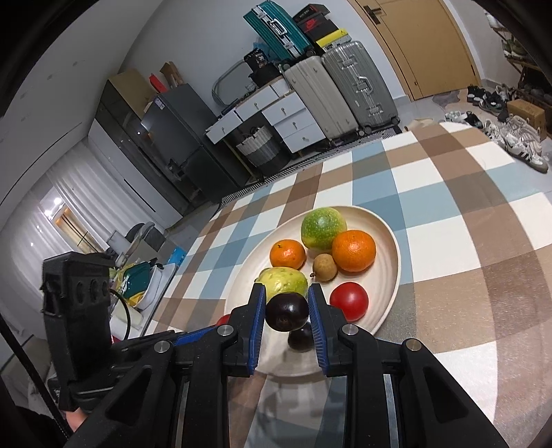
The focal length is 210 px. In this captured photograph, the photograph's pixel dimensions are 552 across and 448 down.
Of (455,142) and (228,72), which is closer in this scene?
(455,142)

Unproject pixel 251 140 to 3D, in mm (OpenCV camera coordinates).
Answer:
(-348, -980, 1941)

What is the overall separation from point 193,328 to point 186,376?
0.902 ft

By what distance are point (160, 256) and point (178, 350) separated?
156.1 centimetres

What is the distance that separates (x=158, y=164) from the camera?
2.566 m

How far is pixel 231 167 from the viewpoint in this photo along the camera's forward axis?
230.1 cm

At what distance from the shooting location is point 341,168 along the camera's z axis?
14.80 inches

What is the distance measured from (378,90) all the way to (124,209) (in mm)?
4058

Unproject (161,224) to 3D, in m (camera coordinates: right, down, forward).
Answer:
(-2.270, -0.266, 3.371)

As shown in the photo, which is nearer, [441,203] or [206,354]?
[206,354]

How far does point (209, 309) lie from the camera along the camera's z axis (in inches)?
12.21

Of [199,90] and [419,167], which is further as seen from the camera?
[199,90]

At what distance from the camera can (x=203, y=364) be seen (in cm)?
6.0

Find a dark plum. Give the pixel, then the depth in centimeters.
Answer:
[286,311], 11.8 centimeters

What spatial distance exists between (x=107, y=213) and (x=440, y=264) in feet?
13.461

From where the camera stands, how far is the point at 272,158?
2.091 metres

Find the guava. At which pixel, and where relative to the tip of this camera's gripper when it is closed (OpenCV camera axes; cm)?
(283,279), offset (-0.4, 0.1, 6.5)

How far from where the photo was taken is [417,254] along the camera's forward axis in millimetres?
178

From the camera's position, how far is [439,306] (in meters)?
0.133
